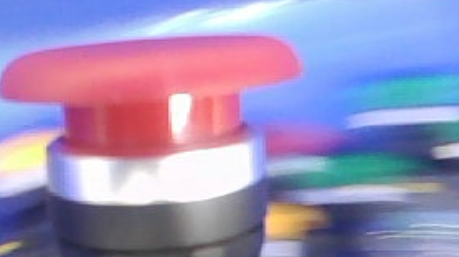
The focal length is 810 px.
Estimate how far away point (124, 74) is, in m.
0.097
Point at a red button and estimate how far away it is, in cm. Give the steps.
Position in the image: (159, 94)
Opposite edges: (146, 39), (154, 154)
Span in pixels = √((154 − 146)² + (154 − 39)²) = 115 px
True span ≈ 1.4 cm
Depth = focal length × true span / span in pixels = 810 × 1.4 / 115 = 9.9 cm
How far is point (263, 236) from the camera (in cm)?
11.5
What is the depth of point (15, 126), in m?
0.300
